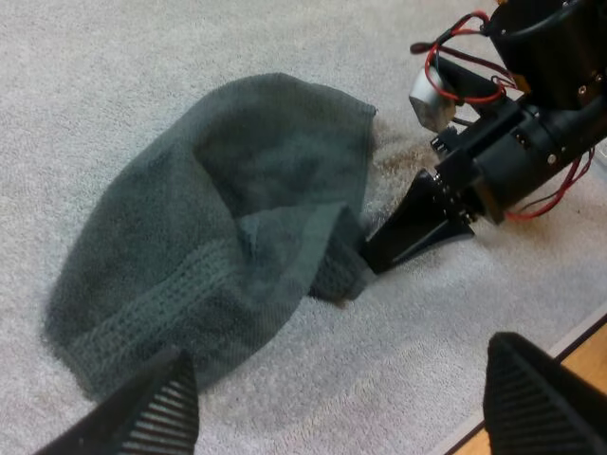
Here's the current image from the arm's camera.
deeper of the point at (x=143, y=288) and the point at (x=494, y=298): The point at (x=494, y=298)
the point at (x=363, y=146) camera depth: 49.4 cm
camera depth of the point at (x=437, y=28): 63.6 cm
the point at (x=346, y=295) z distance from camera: 41.1 cm
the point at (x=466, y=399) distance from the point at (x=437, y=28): 41.4 cm
